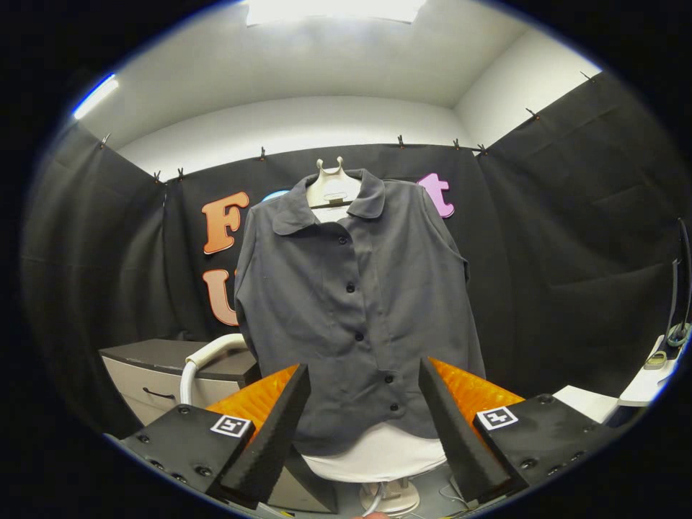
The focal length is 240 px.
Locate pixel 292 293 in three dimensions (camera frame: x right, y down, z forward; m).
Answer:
(-0.102, 0.072, 0.433)

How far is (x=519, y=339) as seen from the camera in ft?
3.082

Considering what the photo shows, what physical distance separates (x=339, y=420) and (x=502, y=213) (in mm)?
1328

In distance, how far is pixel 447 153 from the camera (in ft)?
4.021

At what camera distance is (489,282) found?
1043 mm

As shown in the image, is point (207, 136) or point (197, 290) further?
point (207, 136)

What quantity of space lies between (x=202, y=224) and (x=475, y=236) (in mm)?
1516

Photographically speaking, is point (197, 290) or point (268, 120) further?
point (268, 120)

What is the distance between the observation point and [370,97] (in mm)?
1585

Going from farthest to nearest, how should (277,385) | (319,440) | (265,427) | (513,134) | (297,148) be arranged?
1. (297,148)
2. (513,134)
3. (319,440)
4. (277,385)
5. (265,427)

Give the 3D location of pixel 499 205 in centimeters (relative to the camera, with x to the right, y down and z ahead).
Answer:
(86.1, -36.8, 110.5)

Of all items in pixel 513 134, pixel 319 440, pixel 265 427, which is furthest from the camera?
pixel 513 134

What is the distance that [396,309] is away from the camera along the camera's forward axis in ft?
1.375

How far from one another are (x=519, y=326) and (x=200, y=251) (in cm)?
181.4

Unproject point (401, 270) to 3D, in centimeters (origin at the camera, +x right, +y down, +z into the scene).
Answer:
(10.7, 2.4, 44.3)

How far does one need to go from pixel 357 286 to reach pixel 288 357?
0.652 ft

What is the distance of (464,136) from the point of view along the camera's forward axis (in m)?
1.509

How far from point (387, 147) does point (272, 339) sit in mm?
1300

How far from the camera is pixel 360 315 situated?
0.406 m

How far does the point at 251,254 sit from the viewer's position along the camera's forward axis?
0.456m

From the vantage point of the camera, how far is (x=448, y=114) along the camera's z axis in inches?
64.93

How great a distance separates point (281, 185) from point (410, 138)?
926 millimetres

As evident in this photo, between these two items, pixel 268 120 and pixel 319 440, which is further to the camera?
pixel 268 120
